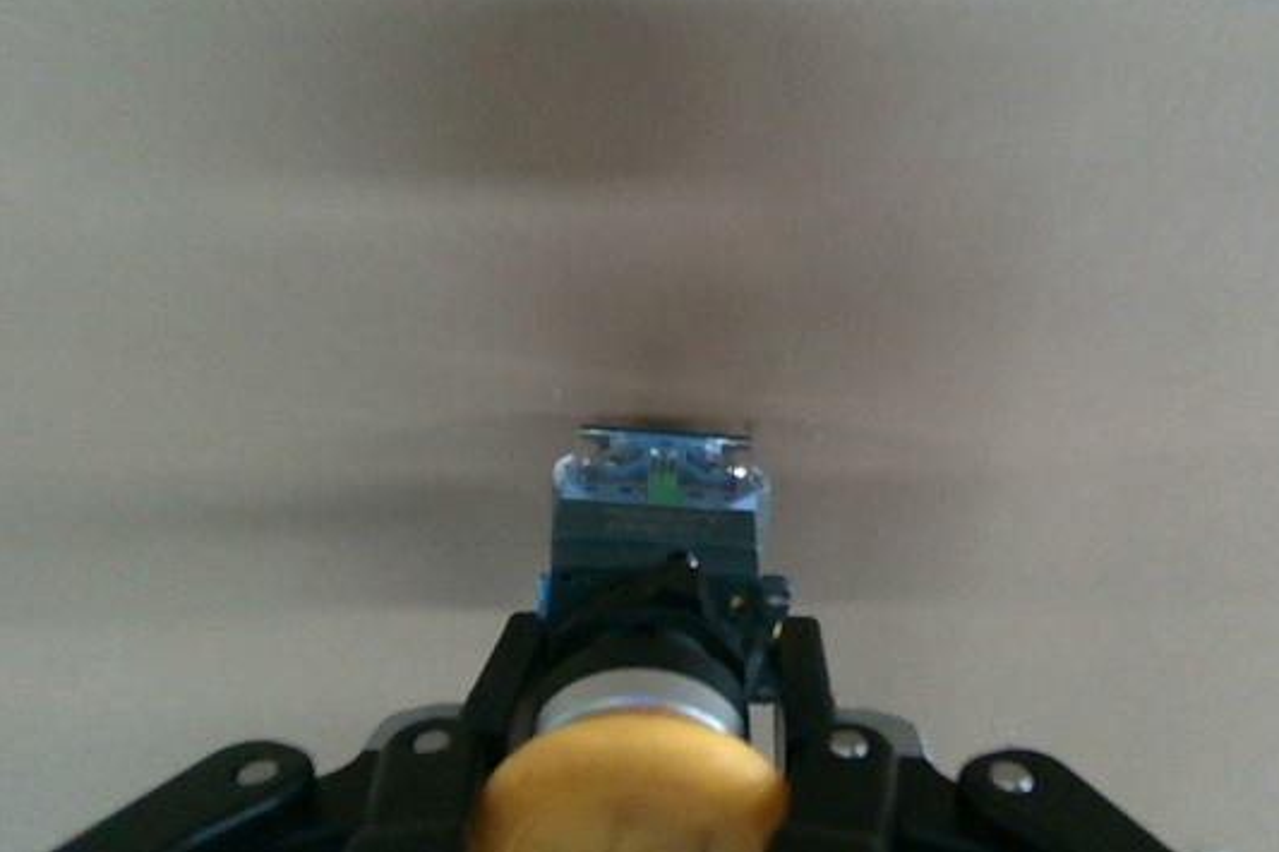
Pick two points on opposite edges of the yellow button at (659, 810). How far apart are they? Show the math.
Real size: about 3.5 cm
Edges: (478, 810), (783, 810)
Size in the image = 783 - 478 = 305 px
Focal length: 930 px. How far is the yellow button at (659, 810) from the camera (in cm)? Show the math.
Distance from the camera = focal length * real size / size in the image = 930 * 3.5 / 305 = 10.7 cm
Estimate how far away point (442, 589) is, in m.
0.194
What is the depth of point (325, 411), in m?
0.177
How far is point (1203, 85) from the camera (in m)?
0.165
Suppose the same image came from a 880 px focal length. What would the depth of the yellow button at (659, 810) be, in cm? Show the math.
Distance from the camera = focal length * real size / size in the image = 880 * 3.5 / 305 = 10.1 cm
